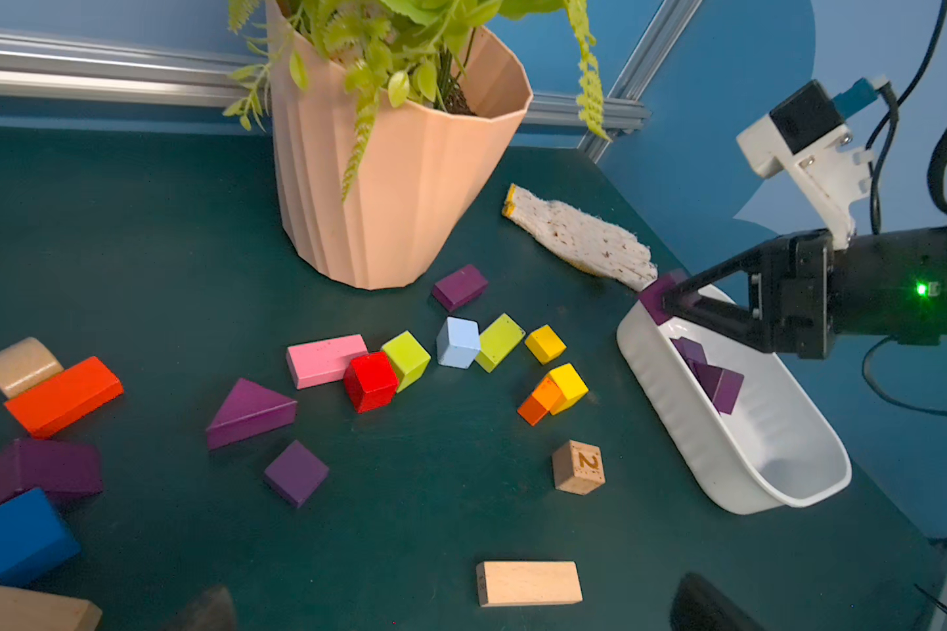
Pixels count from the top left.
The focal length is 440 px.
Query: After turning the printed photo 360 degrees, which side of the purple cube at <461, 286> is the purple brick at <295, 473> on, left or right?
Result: Left
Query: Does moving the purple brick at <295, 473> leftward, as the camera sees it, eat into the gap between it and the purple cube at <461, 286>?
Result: No
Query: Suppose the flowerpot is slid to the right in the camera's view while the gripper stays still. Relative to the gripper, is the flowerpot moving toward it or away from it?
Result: Toward it
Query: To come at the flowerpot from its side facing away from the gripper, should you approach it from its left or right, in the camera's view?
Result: Left
